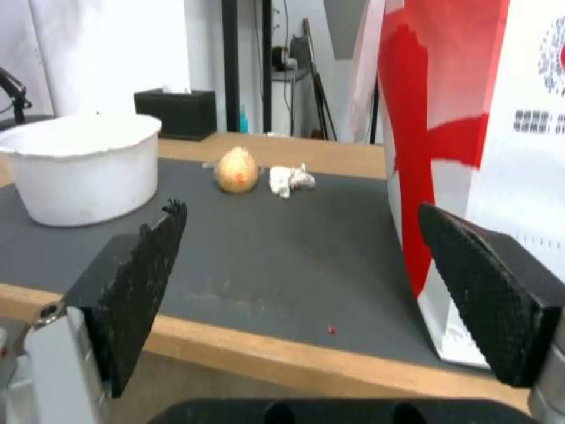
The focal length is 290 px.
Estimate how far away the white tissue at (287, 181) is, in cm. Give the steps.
Physical span ~ 8.4 cm
Edges: (270, 183), (314, 179)
Apparent span = sqrt((314 - 270)**2 + (183 - 179)**2) = 44 px
Distance = focal length * physical span / apparent span = 290 * 8.4 / 44 = 55.4 cm
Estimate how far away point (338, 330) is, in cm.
28.6
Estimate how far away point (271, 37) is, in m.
1.452
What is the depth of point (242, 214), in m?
0.465
